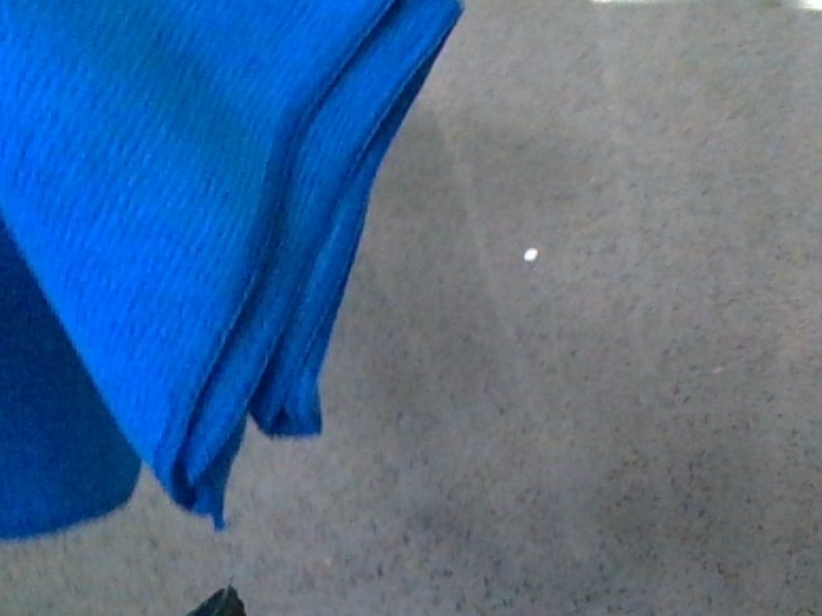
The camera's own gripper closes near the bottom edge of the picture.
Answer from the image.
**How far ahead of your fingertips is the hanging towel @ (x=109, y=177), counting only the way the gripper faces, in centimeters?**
8.2 cm

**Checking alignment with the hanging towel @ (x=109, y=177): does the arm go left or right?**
Left

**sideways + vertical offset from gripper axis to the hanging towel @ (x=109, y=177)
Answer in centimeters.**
8.3 cm to the left and 3.0 cm up

